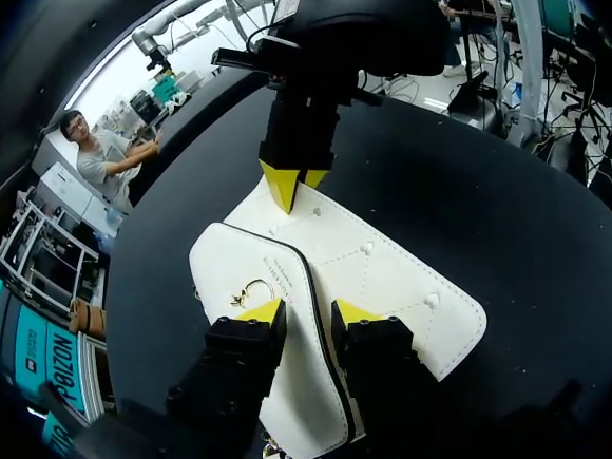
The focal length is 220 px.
Looking through the camera, the small gold clasp at <250, 291> is about 140 mm away.
Taking depth into account, the small gold clasp at <250, 291> and the point at <457, 177> are 195 mm apart.
The distance between the lens and the point at <148, 195> is 517 mm.
From the viewpoint of this photo, the point at <221, 160> is 378 mm away.
